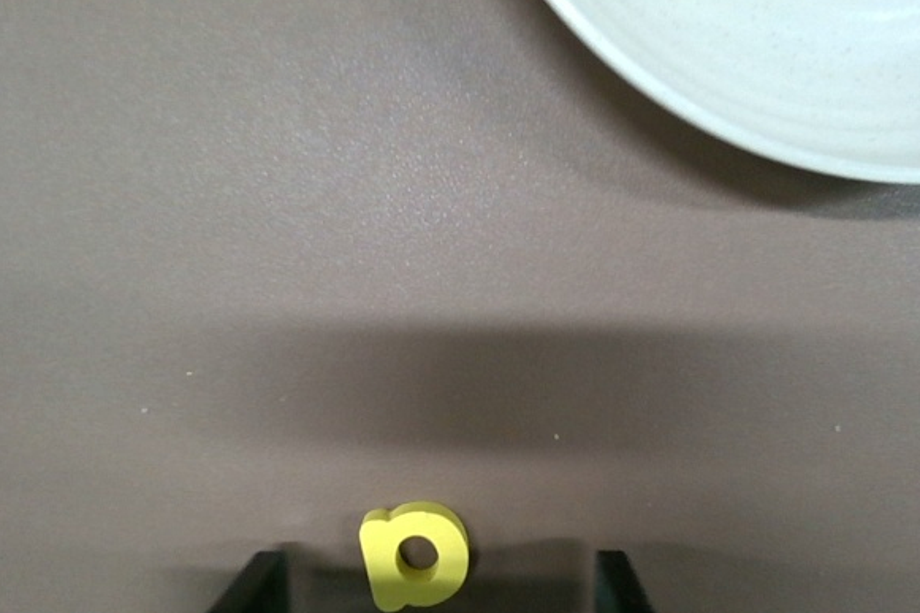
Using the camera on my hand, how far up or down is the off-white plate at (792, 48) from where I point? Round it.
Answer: About 13 centimeters up.
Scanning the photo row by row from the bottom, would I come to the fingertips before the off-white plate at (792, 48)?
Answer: Yes.
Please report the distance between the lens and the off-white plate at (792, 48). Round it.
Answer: I'd estimate 14 centimeters.
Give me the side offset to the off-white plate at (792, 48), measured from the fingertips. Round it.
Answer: 8 centimeters right or so.
